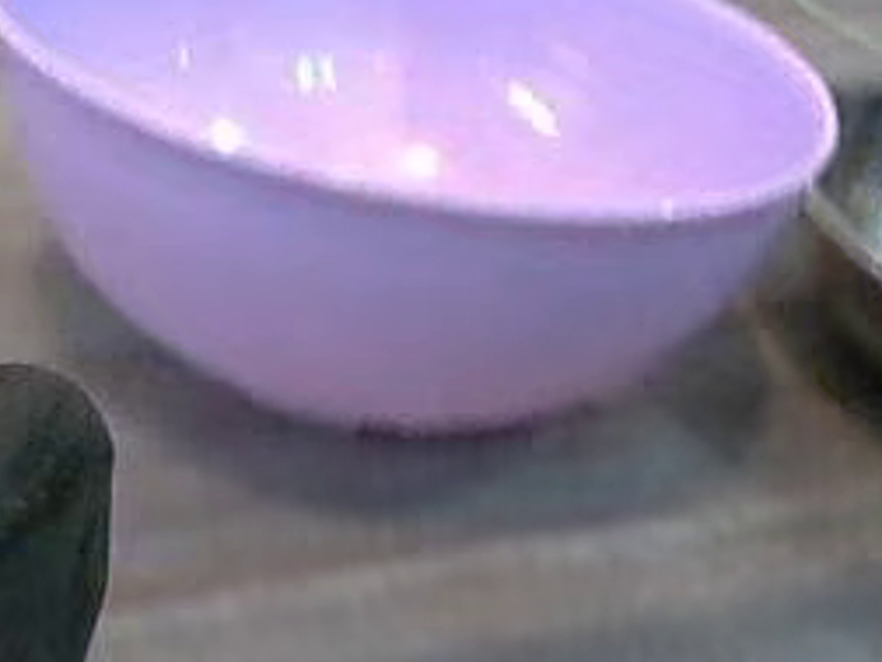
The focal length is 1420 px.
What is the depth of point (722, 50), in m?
0.276
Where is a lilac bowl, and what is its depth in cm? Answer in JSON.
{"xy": [404, 141], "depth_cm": 29.8}
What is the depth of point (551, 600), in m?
0.217
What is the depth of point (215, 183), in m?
0.189
